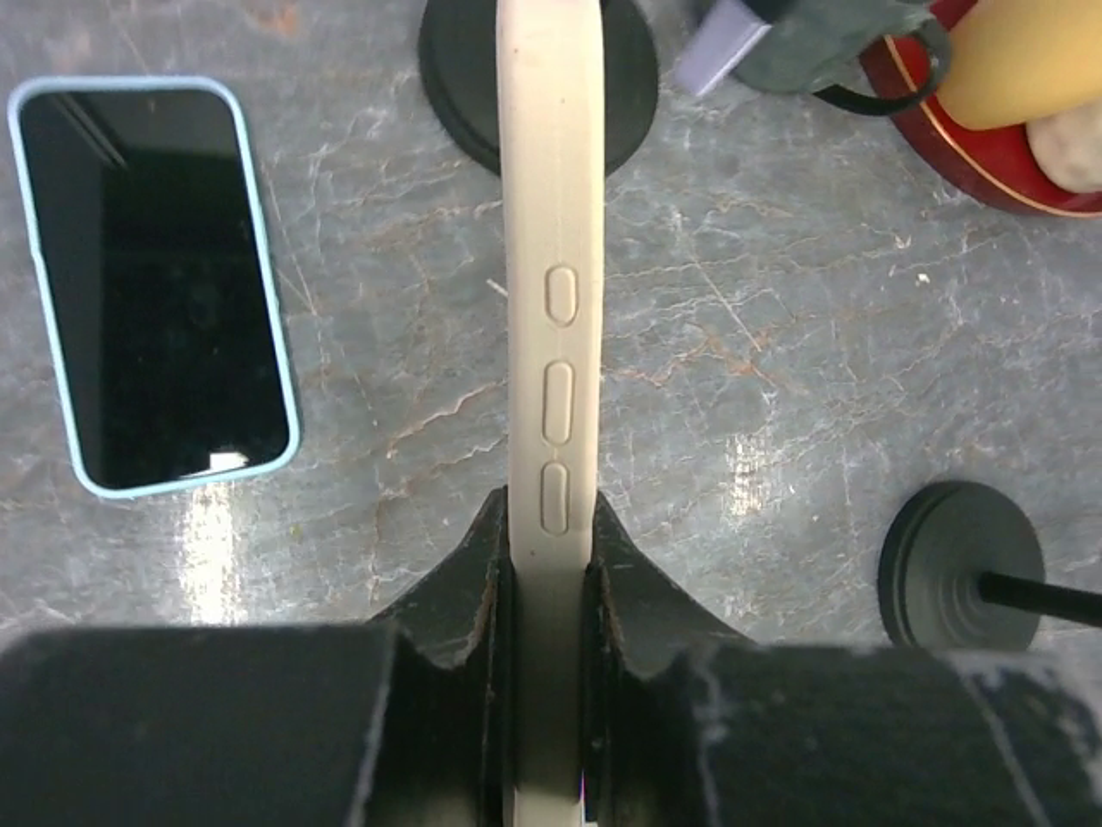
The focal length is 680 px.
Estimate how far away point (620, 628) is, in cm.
7.4
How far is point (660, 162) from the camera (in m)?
0.33
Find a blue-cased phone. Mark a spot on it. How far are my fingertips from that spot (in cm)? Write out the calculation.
Where the fingertips would meet: pixel (553, 501), depth ≈ 14.9 cm
Blue-cased phone: pixel (155, 285), depth ≈ 24.4 cm
Ahead = object depth − fingertip depth = 24.4 − 14.9 = 9.5 cm
Right of the fingertips ≈ -14.6 cm
Down from the fingertips ≈ -6.6 cm
Straight-line distance = √(ahead² + right² + down²) = √(9.5² + (-14.6)² + (-6.6)²) = 18.6 cm
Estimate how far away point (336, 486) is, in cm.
27.4
